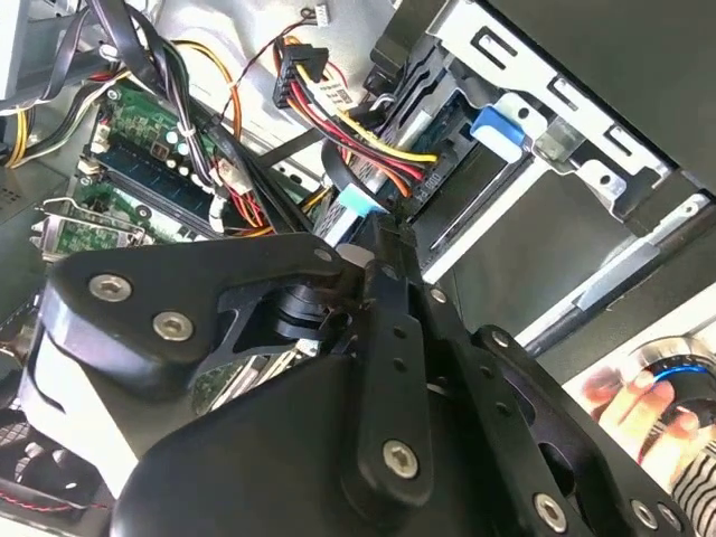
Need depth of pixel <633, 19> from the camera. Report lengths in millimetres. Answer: around 103 mm
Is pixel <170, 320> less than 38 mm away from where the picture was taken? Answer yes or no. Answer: no
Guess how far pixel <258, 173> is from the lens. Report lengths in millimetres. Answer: around 248 mm
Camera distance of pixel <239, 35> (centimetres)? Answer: around 26.9 cm
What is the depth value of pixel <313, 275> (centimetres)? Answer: around 10.7 cm
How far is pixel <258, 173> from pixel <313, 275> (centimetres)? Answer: around 15.7 cm
